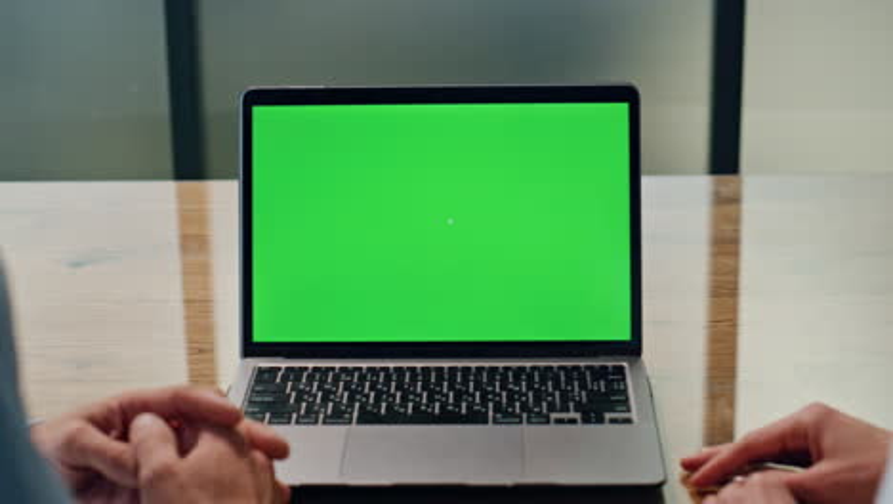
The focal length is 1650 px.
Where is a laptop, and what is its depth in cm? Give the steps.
Location: (447, 285)
Opposite edges: (241, 105), (661, 472)
Span in pixels = √((661 − 241)² + (472 − 105)²) = 558 px
True span ≈ 43.3 cm
Distance = focal length × true span ÷ span in pixels = 1650 × 43.3 ÷ 558 = 128.0 cm
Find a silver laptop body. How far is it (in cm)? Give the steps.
Location: (458, 441)
Opposite edges: (241, 216), (661, 483)
Span in pixels = √((661 − 241)² + (483 − 216)²) = 498 px
True span ≈ 34.1 cm
Distance = focal length × true span ÷ span in pixels = 1650 × 34.1 ÷ 498 = 113.0 cm
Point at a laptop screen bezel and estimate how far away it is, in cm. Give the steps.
Location: (430, 96)
Opposite edges: (239, 207), (640, 233)
Span in pixels = √((640 − 239)² + (233 − 207)²) = 402 px
True span ≈ 31.6 cm
Distance = focal length × true span ÷ span in pixels = 1650 × 31.6 ÷ 402 = 129.7 cm
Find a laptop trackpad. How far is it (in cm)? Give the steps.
Location: (434, 455)
Opposite edges: (346, 455), (521, 453)
Span in pixels = √((521 − 346)² + (455 − 453)²) = 175 px
True span ≈ 11.9 cm
Distance = focal length × true span ÷ span in pixels = 1650 × 11.9 ÷ 175 = 112.2 cm
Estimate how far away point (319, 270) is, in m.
1.288
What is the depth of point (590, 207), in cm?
128.5
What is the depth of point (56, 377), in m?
1.283
